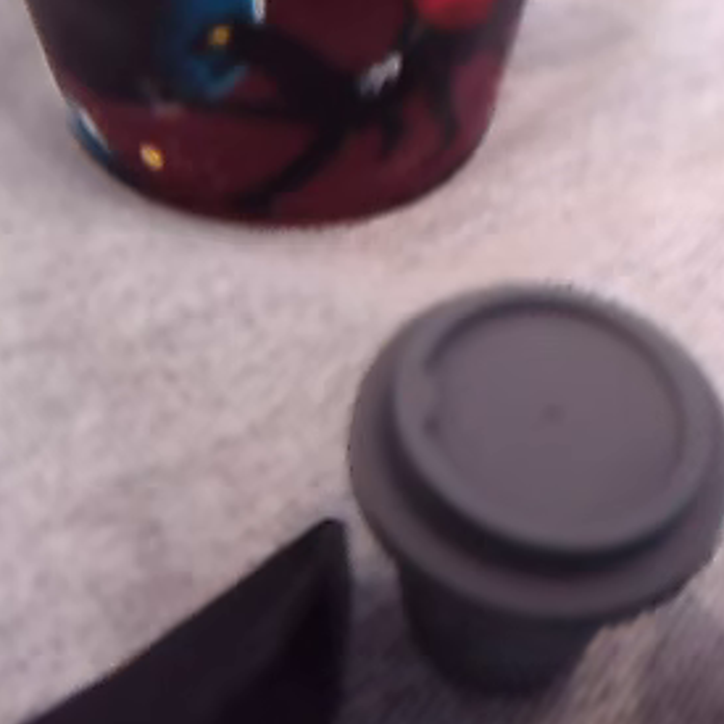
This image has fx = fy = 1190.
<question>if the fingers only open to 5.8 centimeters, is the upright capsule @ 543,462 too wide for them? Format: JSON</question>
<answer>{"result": false}</answer>
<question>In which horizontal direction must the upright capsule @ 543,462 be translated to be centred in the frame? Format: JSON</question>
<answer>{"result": "left"}</answer>
